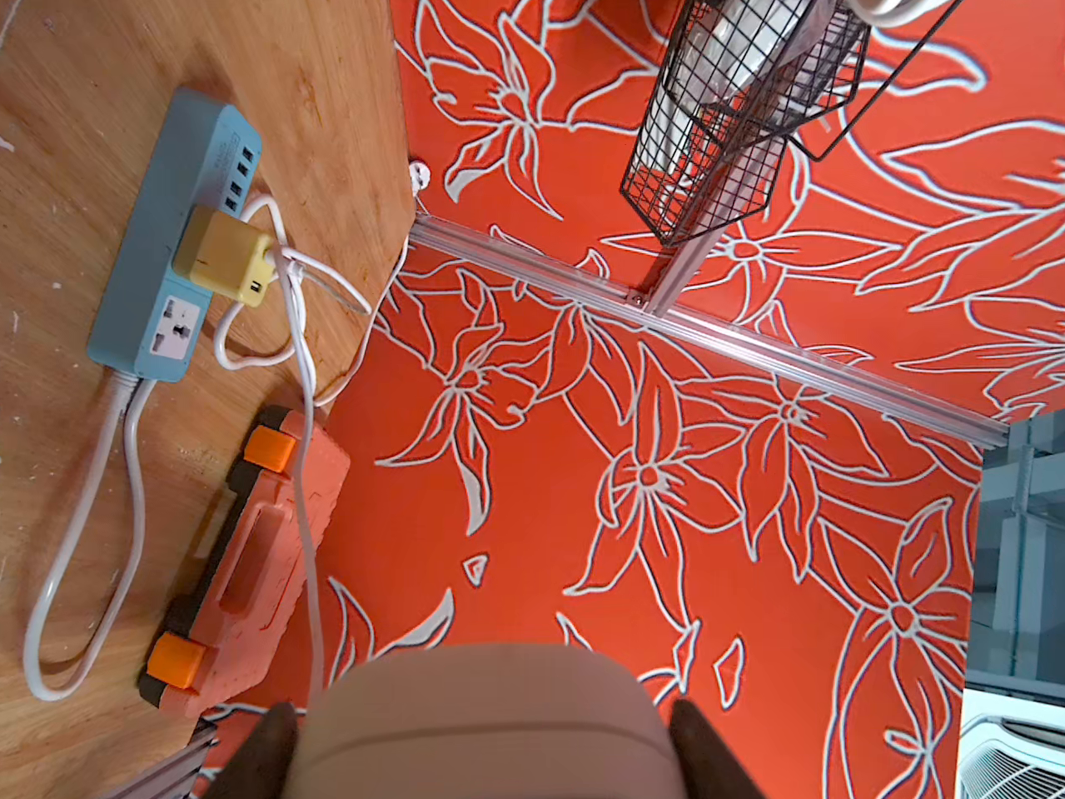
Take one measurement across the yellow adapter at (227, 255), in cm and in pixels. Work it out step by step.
True size: about 4.1 cm
Opposite edges: (213, 292), (242, 221)
Size in pixels = sqrt((242 - 213)^2 + (292 - 221)^2) = 77 px
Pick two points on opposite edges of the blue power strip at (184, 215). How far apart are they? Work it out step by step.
True size: about 15.4 cm
Opposite edges: (132, 374), (222, 104)
Size in pixels = sqrt((222 - 132)^2 + (374 - 104)^2) = 285 px
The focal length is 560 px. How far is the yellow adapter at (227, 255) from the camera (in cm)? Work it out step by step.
Depth = focal length * true size / size in pixels = 560 * 4.1 / 77 = 29.8 cm
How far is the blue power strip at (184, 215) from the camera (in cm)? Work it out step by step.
Depth = focal length * true size / size in pixels = 560 * 15.4 / 285 = 30.3 cm
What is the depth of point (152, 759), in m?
0.571
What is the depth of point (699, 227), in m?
0.538
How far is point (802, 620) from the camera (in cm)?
78.7
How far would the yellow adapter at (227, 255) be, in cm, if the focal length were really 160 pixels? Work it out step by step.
Depth = focal length * true size / size in pixels = 160 * 4.1 / 77 = 8.5 cm
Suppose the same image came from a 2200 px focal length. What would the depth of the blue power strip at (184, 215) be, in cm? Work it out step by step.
Depth = focal length * true size / size in pixels = 2200 * 15.4 / 285 = 118.9 cm
